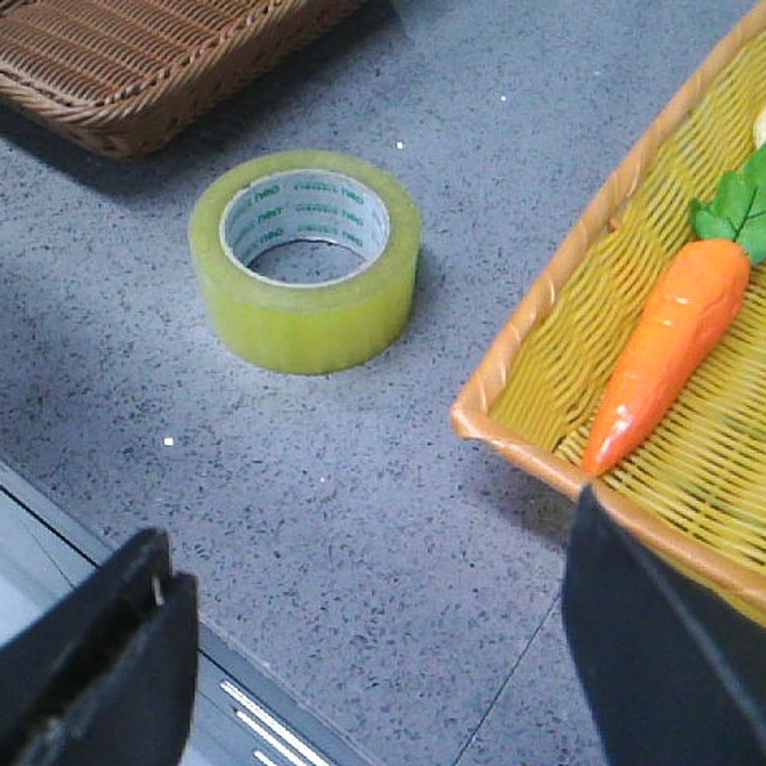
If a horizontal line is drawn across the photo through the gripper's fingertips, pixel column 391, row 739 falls below it.
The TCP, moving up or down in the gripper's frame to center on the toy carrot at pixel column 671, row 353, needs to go 2 inches down.
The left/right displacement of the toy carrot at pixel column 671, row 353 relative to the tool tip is 5 inches to the right.
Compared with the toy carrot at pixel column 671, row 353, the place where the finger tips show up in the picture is lower.
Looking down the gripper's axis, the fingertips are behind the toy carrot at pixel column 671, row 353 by 9 inches.
